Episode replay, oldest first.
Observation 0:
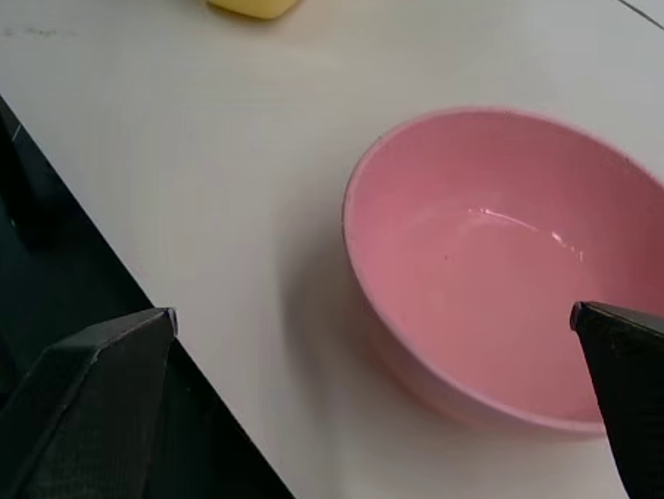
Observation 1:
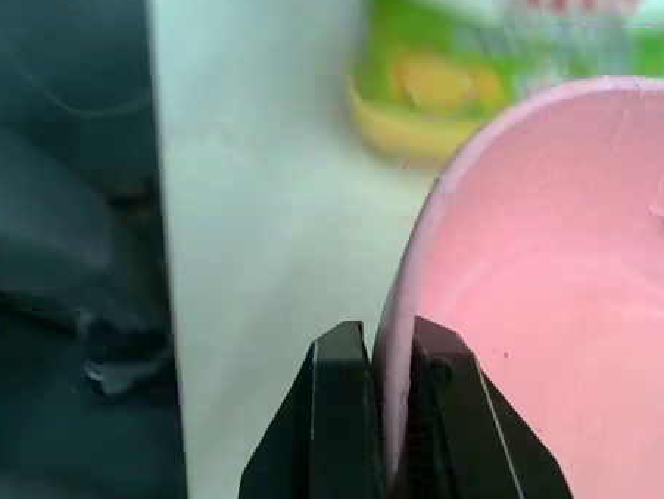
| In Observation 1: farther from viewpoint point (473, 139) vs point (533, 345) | point (533, 345) |
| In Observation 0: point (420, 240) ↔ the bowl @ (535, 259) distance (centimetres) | 5.2 |
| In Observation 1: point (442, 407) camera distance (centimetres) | 6.6 |
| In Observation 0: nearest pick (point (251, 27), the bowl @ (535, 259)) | bowl @ (535, 259) |
